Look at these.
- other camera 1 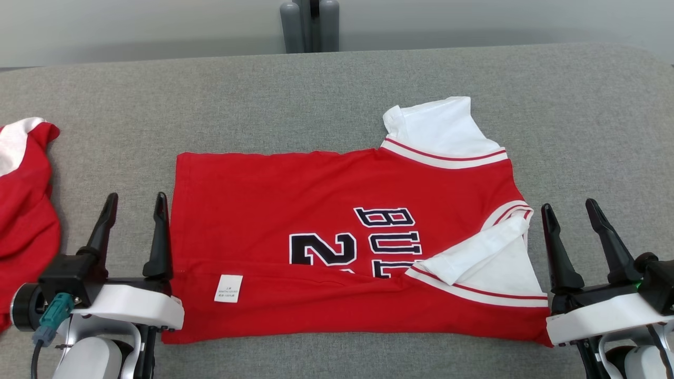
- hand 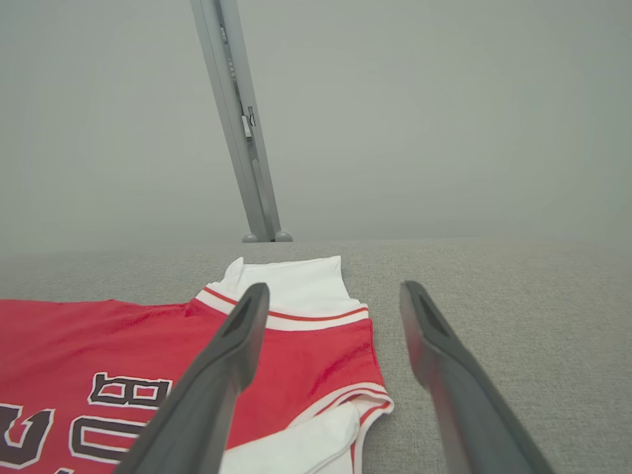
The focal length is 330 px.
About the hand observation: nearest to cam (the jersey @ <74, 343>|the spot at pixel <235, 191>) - the jersey @ <74, 343>
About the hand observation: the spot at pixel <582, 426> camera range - 16.9 centimetres
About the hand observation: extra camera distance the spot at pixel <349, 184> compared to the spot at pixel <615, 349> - 44.8 centimetres
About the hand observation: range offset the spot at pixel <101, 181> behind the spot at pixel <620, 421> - 58.4 centimetres
